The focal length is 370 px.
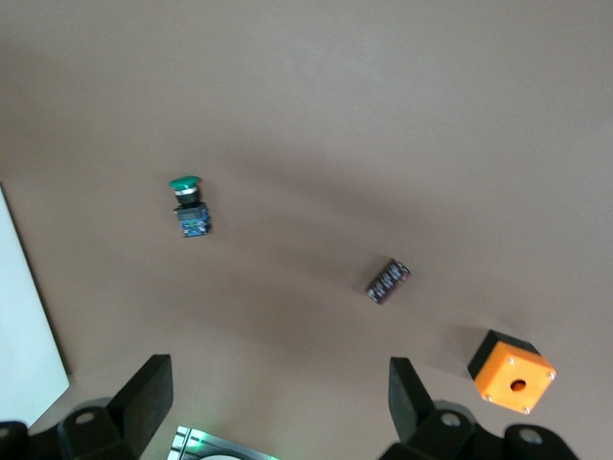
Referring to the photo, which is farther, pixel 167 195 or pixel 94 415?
pixel 167 195

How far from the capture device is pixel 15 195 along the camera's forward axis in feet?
1.746

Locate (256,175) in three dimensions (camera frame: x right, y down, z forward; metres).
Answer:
(-0.071, -0.075, 0.501)

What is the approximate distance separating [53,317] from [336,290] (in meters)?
0.461

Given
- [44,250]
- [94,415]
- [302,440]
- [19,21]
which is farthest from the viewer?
[302,440]

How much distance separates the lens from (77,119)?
49.3cm

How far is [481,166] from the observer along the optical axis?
47.7cm

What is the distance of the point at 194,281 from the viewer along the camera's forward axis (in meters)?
0.557

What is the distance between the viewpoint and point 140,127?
0.491m

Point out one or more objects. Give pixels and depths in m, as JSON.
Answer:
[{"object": "green-capped button", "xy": [189, 206], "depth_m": 0.499}, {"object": "orange box", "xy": [512, 371], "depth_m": 0.496}, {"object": "small dark component", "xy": [388, 282], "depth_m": 0.510}]

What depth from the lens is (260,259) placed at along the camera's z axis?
0.539 meters

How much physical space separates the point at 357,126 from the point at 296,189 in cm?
11.4

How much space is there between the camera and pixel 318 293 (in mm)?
550

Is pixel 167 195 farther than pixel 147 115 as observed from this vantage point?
Yes

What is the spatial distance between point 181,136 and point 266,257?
20.2cm

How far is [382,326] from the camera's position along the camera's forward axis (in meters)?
0.560

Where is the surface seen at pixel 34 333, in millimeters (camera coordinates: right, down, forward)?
(-416, 156, 558)

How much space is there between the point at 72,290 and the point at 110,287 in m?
0.064
